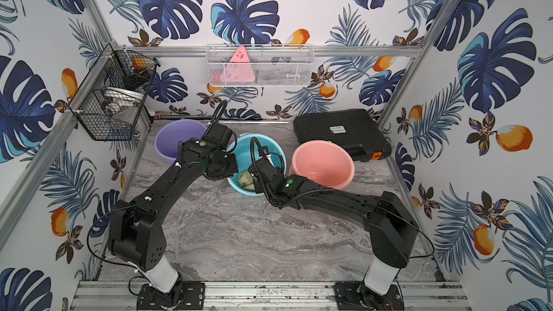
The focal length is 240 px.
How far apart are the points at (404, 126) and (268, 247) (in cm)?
79.6
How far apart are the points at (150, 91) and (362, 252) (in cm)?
109.6
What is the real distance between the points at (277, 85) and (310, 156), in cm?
30.0
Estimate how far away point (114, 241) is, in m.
0.471
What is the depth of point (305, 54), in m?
0.943
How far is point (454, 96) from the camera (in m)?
0.815
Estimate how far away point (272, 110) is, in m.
1.227
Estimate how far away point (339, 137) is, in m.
1.107
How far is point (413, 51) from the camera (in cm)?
94.9
